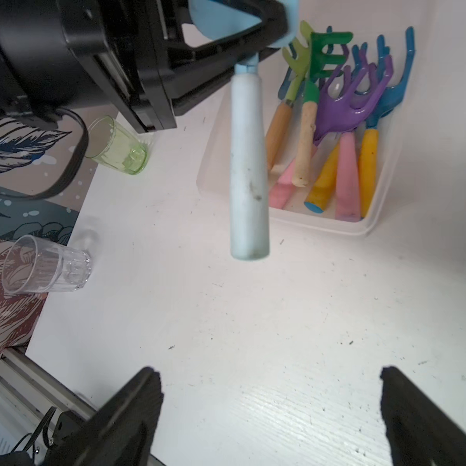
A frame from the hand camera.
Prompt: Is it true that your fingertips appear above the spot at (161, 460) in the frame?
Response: yes

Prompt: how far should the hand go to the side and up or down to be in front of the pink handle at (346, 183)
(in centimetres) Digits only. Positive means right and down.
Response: (8.7, -0.4)

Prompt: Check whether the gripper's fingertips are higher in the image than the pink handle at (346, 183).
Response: no

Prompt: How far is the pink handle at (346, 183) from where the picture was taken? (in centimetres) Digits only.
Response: 28.5

